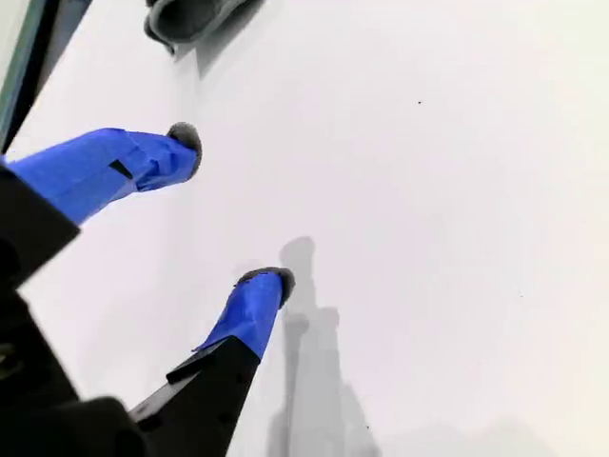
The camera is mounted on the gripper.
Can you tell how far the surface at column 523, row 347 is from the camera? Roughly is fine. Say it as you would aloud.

One hundred sixteen millimetres

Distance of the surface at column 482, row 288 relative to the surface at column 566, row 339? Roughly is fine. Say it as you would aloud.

Twenty-four millimetres

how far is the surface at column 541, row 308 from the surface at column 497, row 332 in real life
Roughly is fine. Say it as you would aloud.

Thirteen millimetres

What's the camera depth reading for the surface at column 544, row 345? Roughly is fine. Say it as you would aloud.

One hundred thirteen millimetres

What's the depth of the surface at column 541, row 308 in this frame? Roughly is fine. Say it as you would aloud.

One hundred fifteen millimetres

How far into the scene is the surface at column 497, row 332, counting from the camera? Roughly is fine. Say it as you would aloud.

One hundred twenty-one millimetres

